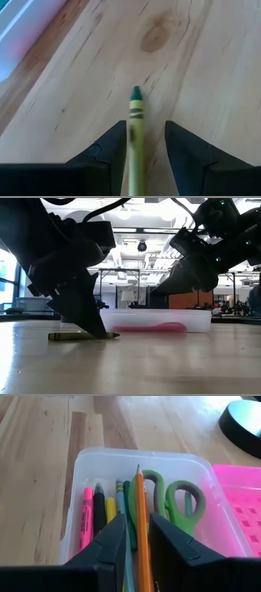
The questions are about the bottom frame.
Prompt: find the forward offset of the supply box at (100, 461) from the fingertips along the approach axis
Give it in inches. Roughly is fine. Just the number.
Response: 4

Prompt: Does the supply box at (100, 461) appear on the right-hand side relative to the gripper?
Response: Nope

